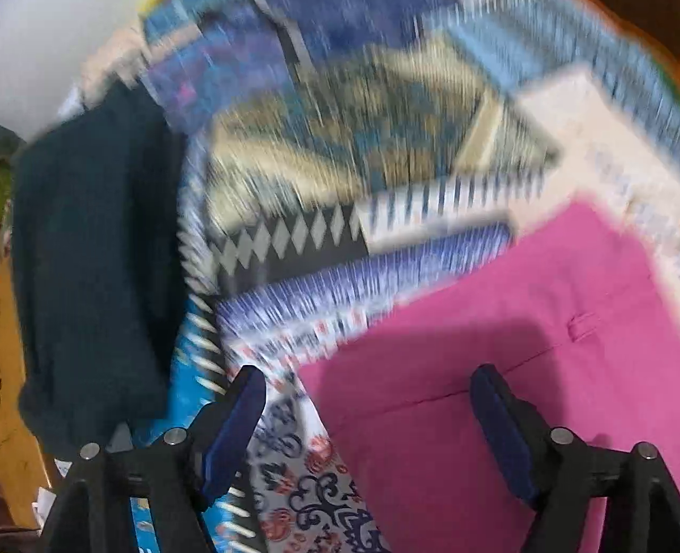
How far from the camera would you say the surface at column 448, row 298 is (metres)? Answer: about 0.143 m
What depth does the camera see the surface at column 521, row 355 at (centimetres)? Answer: about 11.7 cm
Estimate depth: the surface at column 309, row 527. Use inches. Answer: about 4.2 in
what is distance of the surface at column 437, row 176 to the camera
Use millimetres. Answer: about 180 mm
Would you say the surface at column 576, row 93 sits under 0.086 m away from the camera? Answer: nope
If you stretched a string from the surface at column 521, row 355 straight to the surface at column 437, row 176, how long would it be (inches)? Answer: about 4.4 in
